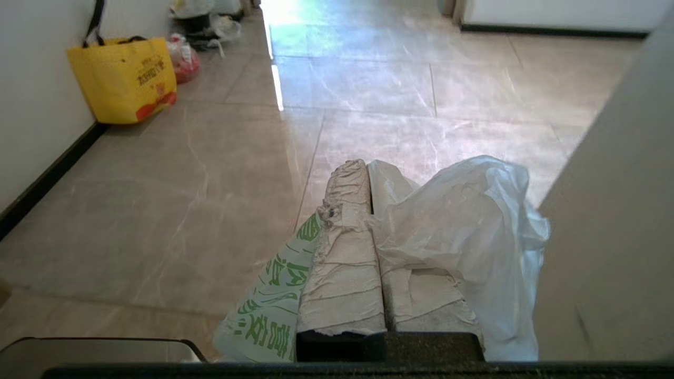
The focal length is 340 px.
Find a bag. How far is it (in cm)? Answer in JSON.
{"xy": [125, 75], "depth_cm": 109.9}
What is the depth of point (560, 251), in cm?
33.0
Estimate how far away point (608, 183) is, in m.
0.272
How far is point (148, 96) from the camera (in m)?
1.186
